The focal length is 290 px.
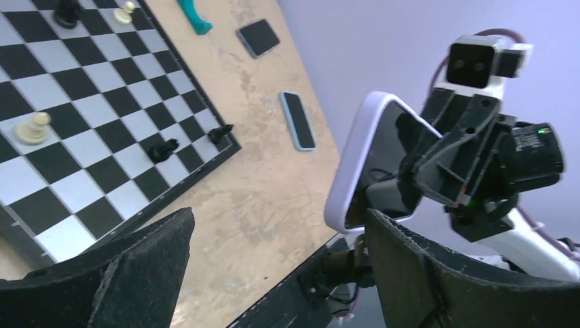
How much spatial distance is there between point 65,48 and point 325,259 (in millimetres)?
538

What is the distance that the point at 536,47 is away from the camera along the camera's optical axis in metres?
0.601

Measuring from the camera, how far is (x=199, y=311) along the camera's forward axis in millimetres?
381

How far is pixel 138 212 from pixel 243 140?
0.252 m

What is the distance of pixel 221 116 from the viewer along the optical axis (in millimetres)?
500

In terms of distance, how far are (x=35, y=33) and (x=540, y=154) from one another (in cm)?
55.0

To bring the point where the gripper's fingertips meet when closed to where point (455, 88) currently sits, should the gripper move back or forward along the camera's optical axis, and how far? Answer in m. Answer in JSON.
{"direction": "forward", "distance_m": 0.142}

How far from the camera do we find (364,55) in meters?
0.790

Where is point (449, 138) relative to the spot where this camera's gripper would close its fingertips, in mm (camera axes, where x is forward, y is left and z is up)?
(84, -131, 47)

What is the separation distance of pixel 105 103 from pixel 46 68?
63mm

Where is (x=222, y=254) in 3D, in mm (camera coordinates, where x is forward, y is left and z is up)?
(438, 108, -131)

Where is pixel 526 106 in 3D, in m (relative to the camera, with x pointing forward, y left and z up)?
(0.624, -0.499, 0.128)

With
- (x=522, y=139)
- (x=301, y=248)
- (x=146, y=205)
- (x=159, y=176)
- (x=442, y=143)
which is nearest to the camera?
(x=442, y=143)

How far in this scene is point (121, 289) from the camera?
84 mm

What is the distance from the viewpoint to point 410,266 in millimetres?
91

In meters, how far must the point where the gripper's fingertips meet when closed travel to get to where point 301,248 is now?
0.456

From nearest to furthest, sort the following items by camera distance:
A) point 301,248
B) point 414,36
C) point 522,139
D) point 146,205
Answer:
1. point 522,139
2. point 146,205
3. point 301,248
4. point 414,36

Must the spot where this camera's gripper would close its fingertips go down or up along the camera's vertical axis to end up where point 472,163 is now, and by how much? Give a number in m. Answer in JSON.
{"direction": "up", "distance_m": 0.027}

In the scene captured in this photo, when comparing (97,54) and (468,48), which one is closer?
(468,48)

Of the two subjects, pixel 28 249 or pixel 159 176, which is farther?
pixel 159 176

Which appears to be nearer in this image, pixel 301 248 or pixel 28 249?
pixel 28 249

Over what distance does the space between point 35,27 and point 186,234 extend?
1.160ft

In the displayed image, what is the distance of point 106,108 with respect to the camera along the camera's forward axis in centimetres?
35.2

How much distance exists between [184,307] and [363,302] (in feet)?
1.474

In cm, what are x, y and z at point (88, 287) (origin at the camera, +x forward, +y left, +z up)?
(7.0, 5.0, -2.9)

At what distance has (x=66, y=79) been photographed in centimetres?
32.8

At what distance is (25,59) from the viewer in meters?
0.305
